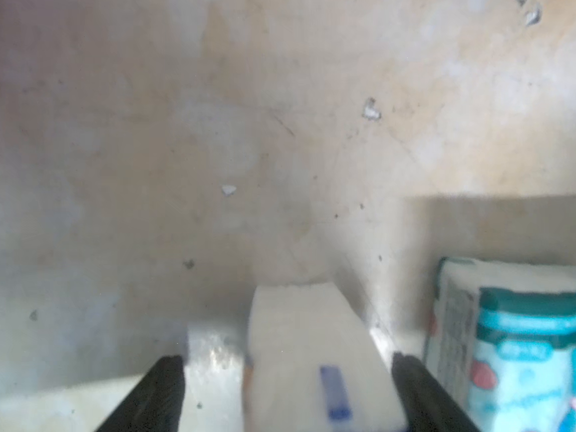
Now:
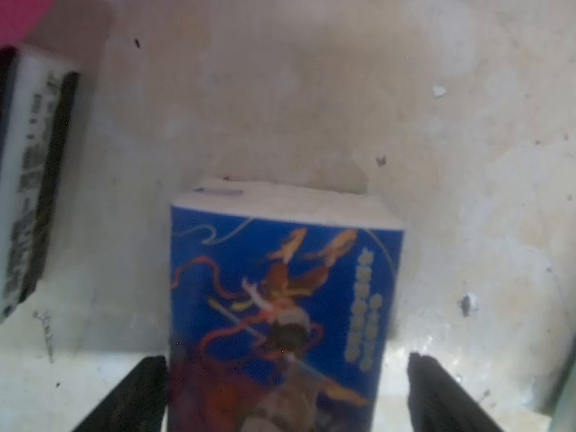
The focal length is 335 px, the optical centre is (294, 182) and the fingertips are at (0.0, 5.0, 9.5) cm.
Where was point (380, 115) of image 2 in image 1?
[176, 223]
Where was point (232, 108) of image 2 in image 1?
[21, 246]
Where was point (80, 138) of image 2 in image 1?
out of view
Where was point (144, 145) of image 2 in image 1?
out of view
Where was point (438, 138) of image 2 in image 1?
[239, 232]
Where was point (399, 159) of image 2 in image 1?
[206, 259]
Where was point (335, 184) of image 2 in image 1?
[148, 295]
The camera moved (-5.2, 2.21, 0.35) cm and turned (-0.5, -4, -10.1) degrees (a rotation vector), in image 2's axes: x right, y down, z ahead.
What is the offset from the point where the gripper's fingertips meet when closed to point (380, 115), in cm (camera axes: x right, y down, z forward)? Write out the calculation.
Match in image 1: (176, 223)
Lens distortion: small
With the camera's turn undone = (176, 223) rotated by (0.5, 4, 10.1) degrees = (197, 200)
Disparity in x = 197 - 380 = -183 px
Pixels from centre = 197 - 294 = -97 px
Depth = (focal length × move right - pixels from centre × move ahead) / disparity = (335 × (-5.2) - (-97) × 0.35) / (-183) = (-1742 - (-33.95)) / (-183) = -1708.05 / (-183) = 9.3 cm
Right of the camera = (x - centre x) × depth / focal length = (380 - 294) × 9.3 / 335 = 2.4 cm
Down from the camera = (y - centre y) × depth / focal length = (115 - 182) × 9.3 / 335 = -1.9 cm
Offset = (right, down, depth) - fingertips = (2.4, -1.9, 9.3) - (0.0, 5.0, 9.5) = (2.4, -6.9, -0.2) cm
Between the fingers? no
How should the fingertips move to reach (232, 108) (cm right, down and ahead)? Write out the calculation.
Match in image 1: (21, 246)
Lens distortion: small
With the camera's turn undone = (21, 246) rotated by (0.5, 4, 10.1) degrees = (52, 195)
Disparity in x = 52 - 232 = -180 px
Pixels from centre = 52 - 294 = -242 px
Depth = (focal length × move right - pixels from centre × move ahead) / disparity = (335 × (-5.2) - (-242) × 0.35) / (-180) = (-1742 - (-84.7)) / (-180) = -1657.3 / (-180) = 9.2 cm
Right of the camera = (x - centre x) × depth / focal length = (232 - 294) × 9.2 / 335 = -1.7 cm
Down from the camera = (y - centre y) × depth / focal length = (108 - 182) × 9.2 / 335 = -2.0 cm
Offset = (right, down, depth) - fingertips = (-1.7, -2.0, 9.2) - (0.0, 5.0, 9.5) = (-1.7, -7.0, -0.3) cm
Between the fingers? no
